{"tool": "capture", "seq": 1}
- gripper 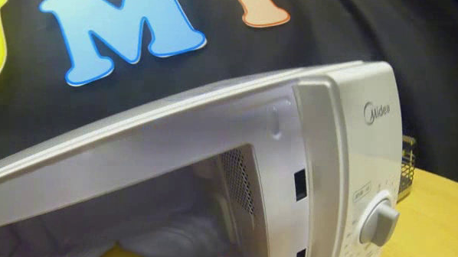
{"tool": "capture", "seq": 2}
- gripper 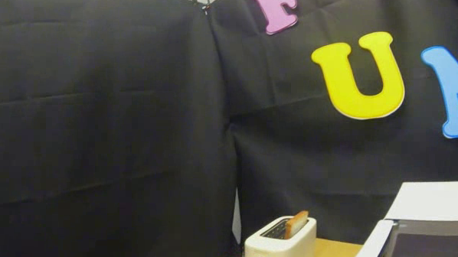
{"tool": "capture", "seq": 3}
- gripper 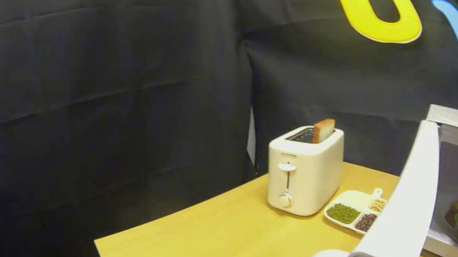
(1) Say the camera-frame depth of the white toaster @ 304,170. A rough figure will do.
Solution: 47cm
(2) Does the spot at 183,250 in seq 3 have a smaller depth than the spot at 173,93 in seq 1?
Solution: yes
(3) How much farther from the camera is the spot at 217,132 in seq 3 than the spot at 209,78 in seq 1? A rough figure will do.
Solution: 43cm
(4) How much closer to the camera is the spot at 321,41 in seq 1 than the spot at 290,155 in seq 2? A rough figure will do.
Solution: 29cm
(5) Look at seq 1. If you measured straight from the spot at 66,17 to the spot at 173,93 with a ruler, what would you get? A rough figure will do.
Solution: 33cm
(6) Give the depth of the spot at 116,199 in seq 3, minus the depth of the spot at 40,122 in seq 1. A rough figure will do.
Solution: 37cm
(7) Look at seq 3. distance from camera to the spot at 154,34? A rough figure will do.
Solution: 80cm
